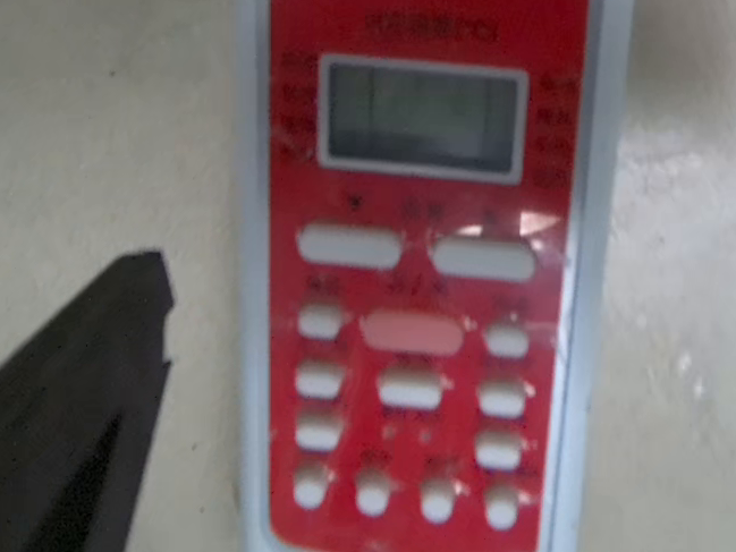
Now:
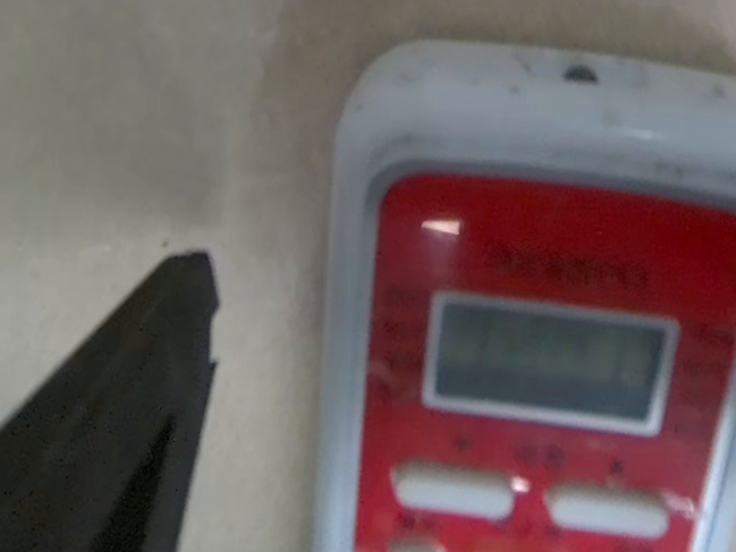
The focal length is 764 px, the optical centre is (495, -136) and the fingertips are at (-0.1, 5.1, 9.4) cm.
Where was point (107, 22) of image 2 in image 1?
out of view
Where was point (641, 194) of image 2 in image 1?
out of view
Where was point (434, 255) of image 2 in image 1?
[318, 20]
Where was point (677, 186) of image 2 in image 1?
out of view
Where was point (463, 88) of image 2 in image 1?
out of view
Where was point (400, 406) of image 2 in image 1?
[300, 168]
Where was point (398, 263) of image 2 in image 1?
[288, 29]
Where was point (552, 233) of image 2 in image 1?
out of view
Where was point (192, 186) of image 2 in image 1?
[133, 16]
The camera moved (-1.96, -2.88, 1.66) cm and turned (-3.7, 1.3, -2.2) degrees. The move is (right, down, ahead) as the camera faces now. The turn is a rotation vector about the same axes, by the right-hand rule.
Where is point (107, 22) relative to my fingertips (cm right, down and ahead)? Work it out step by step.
Match in image 1: out of view, so can't triangulate
Depth ≈ 10.0 cm
Right of the camera ≈ -5.1 cm
Down from the camera ≈ 1.9 cm
From the fingertips = (right, down, depth) - fingertips = (-5.1, 1.9, 10.0) - (-0.1, 5.1, 9.4) = (-5.0, -3.2, 0.6) cm
Between the fingers? no
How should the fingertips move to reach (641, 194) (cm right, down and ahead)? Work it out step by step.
Match in image 1: out of view, so can't triangulate
Depth ≈ 8.3 cm
Right of the camera ≈ 1.6 cm
Down from the camera ≈ 3.4 cm
From the fingertips = (right, down, depth) - fingertips = (1.6, 3.4, 8.3) - (-0.1, 5.1, 9.4) = (1.7, -1.7, -1.1) cm
Between the fingers? no
